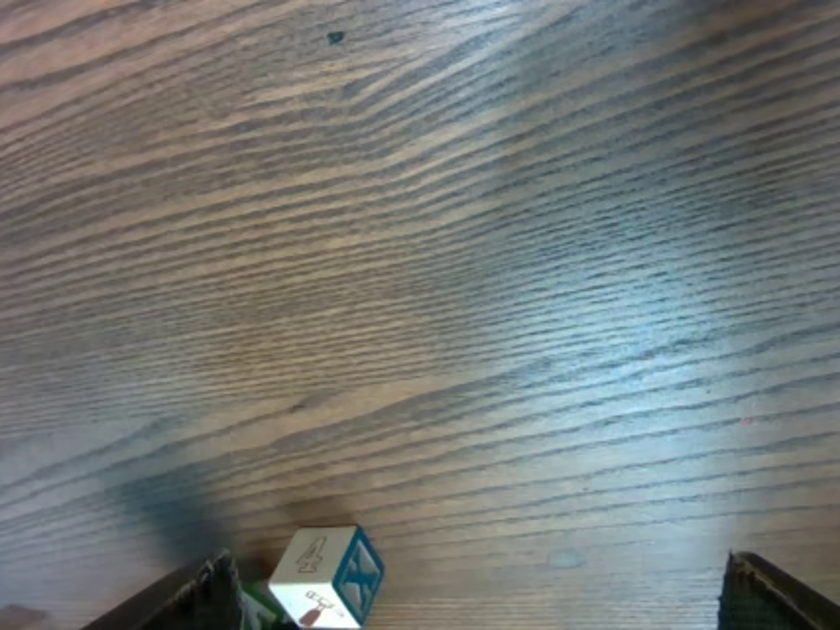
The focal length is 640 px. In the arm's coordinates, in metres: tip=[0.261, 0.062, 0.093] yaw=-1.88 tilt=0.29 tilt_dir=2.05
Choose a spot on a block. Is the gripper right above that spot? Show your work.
Block: pixel (327, 579)
Where the gripper would land: (555, 262)
Offset right in the image ≈ -0.075 m
Offset up in the image ≈ -0.131 m
Image right, in the arm's axes = (cos(yaw), sin(yaw)) = (cos(-1.88), sin(-1.88)) = (-0.304, -0.953)
Image up, in the arm's axes = (-sin(yaw), cos(yaw)) = (0.953, -0.304)
Move = offset right × image right + offset up × image up = -0.075 × (-0.304, -0.953) + (-0.131) × (0.953, -0.304) = (-0.102, 0.111) m
Goal = tip + move = (0.261, 0.062) + (-0.102, 0.111) = (0.159, 0.173) m
Distance to move = √((-0.102)² + 0.111²) = 0.151 m
Lined up (within 0.02 m)? 0.151 ≥ 0.02, so no
